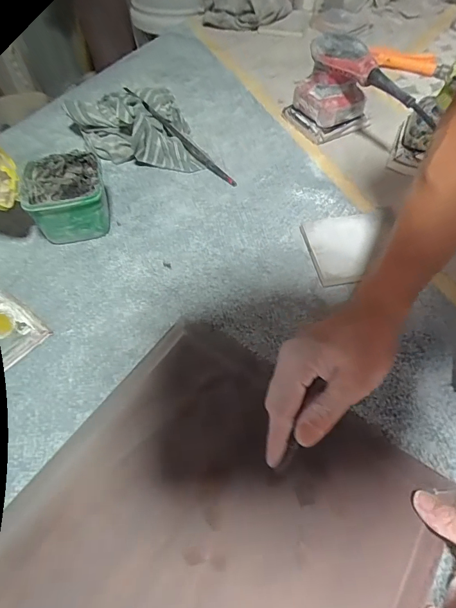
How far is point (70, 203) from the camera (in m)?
0.475
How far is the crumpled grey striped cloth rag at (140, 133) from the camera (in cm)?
62.2
